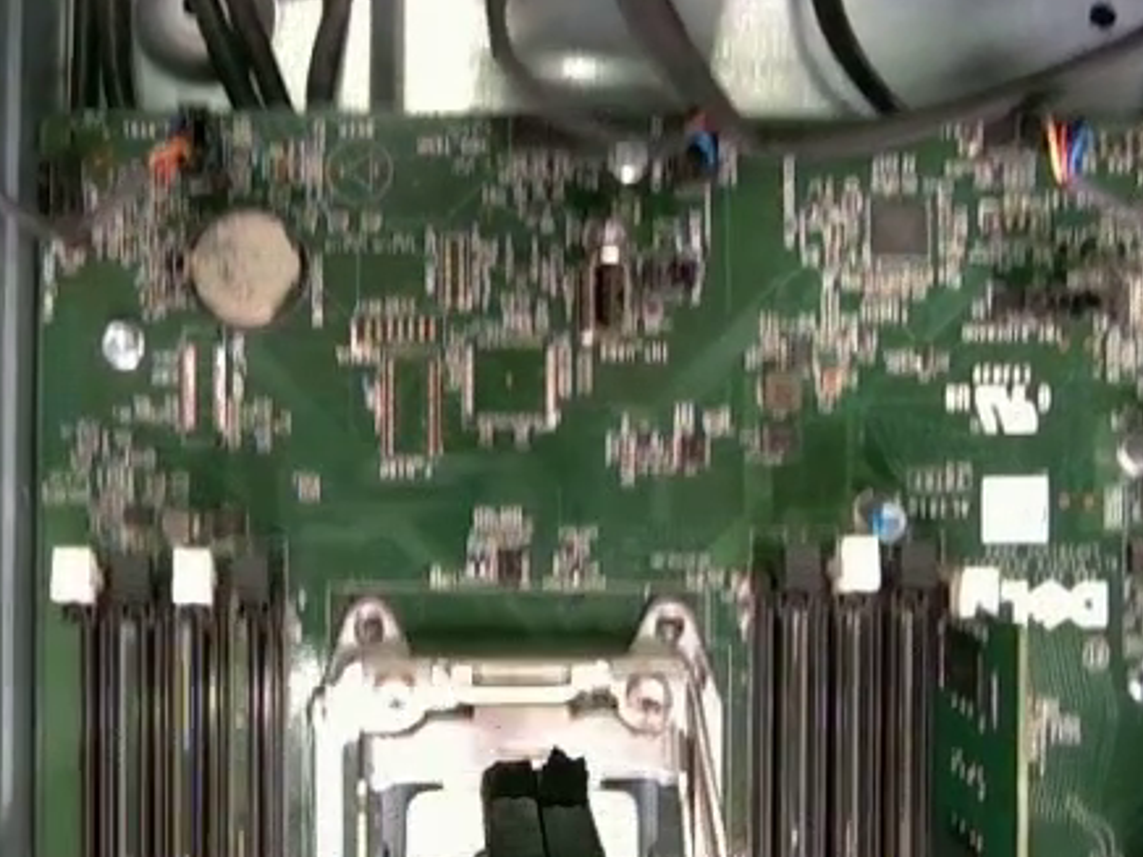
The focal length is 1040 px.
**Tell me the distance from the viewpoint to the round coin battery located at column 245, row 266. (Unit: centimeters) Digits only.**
18.8

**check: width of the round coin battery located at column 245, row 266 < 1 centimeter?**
Nope

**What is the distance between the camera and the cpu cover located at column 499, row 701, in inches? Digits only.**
7.4

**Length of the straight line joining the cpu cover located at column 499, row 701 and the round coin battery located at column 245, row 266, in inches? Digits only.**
3.6

